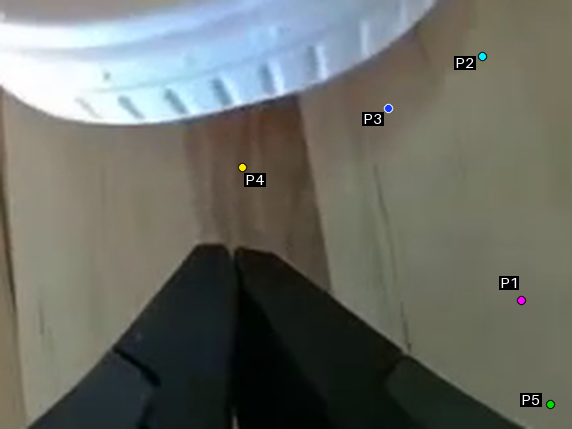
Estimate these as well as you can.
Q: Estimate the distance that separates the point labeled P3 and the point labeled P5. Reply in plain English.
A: ~42 mm
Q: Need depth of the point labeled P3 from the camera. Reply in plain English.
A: Estimated at 118 mm.
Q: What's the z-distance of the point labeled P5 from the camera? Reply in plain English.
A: It's 108 mm away.
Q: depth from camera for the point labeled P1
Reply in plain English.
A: Maybe 111 mm.
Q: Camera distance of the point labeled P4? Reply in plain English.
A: The camera is 119 mm from the point labeled P4.
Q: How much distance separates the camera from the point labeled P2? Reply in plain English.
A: 118 mm, roughly.
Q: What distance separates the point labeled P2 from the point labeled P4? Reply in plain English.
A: roughly 36 mm
